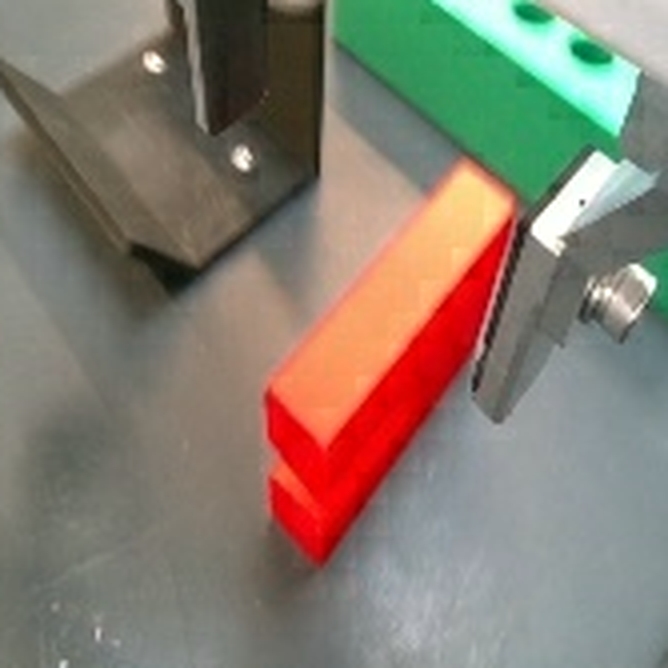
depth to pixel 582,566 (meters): 0.226
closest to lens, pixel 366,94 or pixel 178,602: pixel 178,602
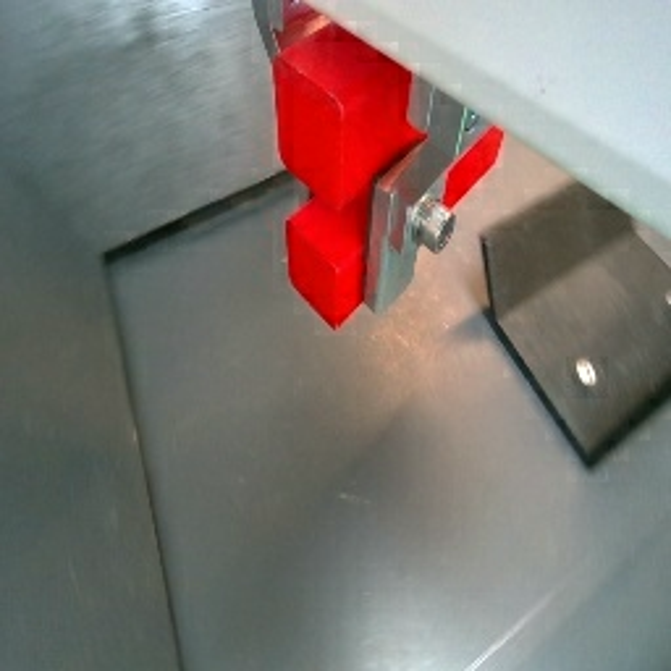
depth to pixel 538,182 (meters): 0.303
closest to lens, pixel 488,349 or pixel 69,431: pixel 69,431
